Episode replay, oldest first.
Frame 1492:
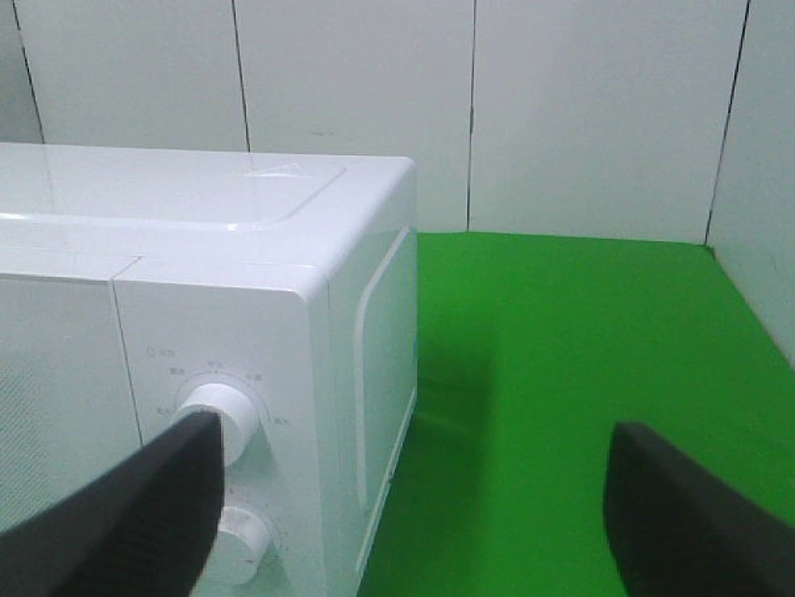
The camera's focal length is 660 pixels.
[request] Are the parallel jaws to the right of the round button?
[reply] yes
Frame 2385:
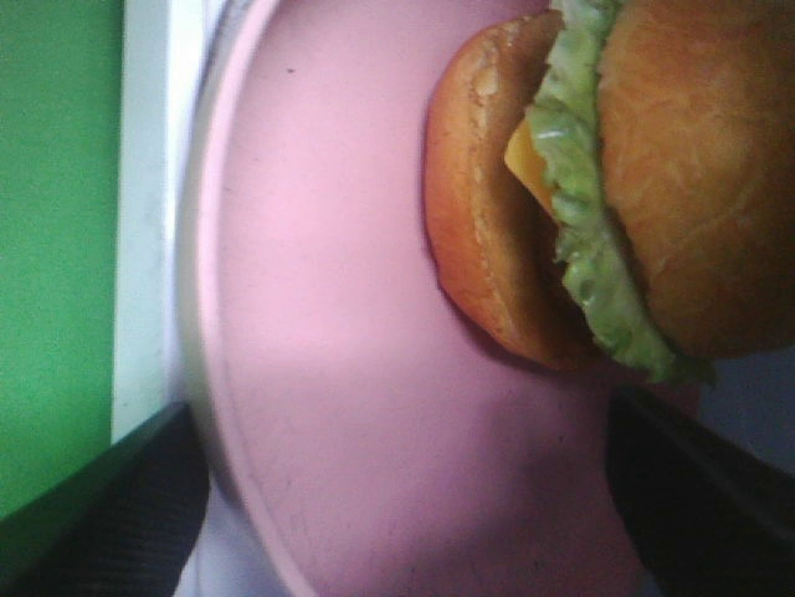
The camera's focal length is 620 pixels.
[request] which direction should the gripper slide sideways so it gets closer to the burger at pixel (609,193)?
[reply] right
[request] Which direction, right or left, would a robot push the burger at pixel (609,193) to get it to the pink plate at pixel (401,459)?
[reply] left
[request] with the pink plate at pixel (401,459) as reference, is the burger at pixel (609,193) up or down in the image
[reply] up
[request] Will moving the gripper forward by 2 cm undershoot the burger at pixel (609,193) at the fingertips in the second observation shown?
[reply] yes
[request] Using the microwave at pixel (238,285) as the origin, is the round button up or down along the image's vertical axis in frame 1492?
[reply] down
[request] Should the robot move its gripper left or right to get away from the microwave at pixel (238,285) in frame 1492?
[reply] right
